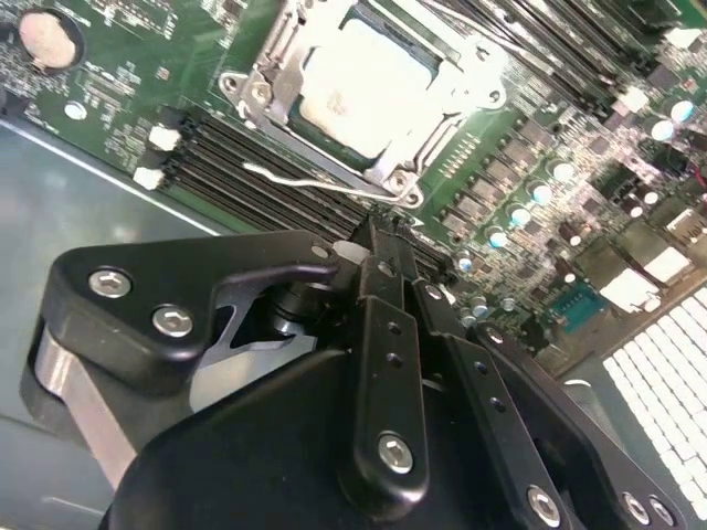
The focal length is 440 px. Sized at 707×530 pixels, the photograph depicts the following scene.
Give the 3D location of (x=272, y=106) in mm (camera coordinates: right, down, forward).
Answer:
(-32, -64, 178)

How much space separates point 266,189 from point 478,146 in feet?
0.319

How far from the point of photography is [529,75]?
0.176 m

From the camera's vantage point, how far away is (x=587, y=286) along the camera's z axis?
228mm

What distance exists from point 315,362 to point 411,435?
0.024 metres

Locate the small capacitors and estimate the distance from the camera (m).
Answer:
(519, 210), 0.200 m

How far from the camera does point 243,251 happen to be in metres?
0.096

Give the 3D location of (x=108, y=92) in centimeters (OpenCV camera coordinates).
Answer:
(-10.2, -7.2, 18.3)

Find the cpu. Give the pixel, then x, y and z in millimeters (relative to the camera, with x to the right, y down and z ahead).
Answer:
(360, 84), at (4, -70, 172)

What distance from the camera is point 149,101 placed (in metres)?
0.184

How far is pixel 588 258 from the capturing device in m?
0.217

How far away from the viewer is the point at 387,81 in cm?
17.1

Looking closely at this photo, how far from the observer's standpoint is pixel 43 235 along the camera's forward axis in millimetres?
214

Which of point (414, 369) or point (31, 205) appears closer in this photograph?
point (414, 369)

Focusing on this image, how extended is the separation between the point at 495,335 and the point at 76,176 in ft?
0.615

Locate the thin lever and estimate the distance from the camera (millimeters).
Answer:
(318, 184), 202 millimeters

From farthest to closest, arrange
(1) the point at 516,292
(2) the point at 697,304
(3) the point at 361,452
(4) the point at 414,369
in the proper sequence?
(1) the point at 516,292
(2) the point at 697,304
(4) the point at 414,369
(3) the point at 361,452

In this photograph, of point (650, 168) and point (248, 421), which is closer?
point (248, 421)

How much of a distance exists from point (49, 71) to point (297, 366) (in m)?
0.176

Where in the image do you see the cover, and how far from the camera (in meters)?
[285,84], 0.174 meters

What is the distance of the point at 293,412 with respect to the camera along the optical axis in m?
0.070
